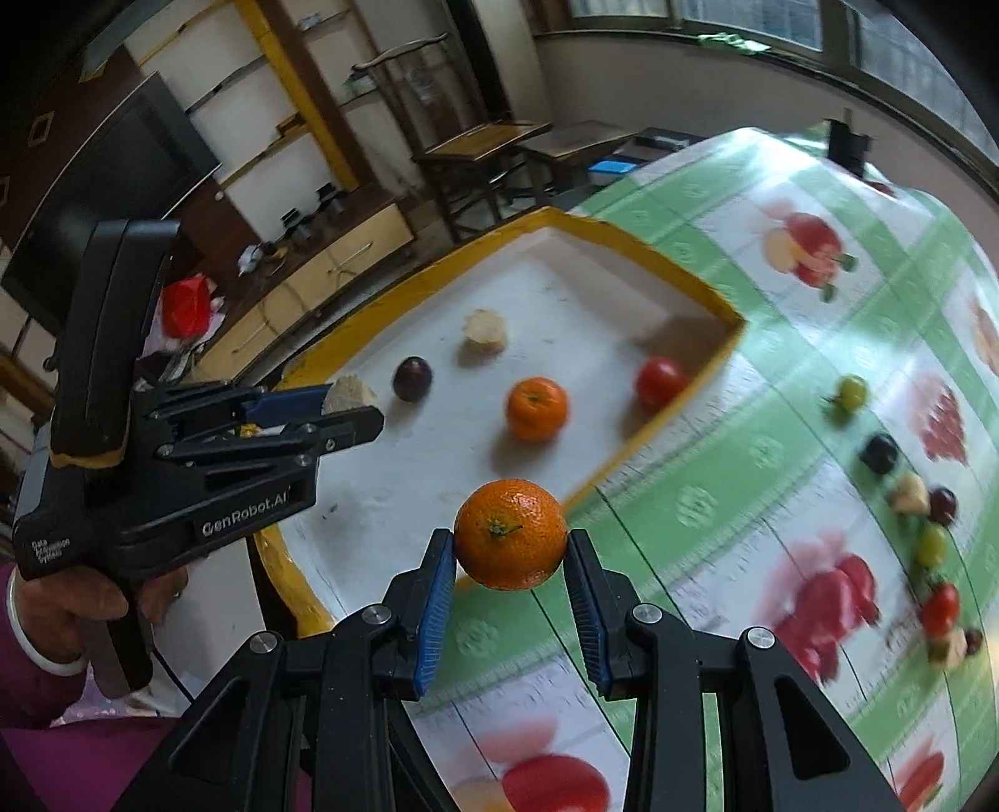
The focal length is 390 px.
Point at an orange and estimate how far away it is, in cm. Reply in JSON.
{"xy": [511, 528], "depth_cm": 10.8}
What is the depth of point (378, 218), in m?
1.389
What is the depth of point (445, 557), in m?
0.108
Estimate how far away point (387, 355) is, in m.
0.277
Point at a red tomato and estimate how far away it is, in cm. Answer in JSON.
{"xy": [660, 381], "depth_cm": 19.5}
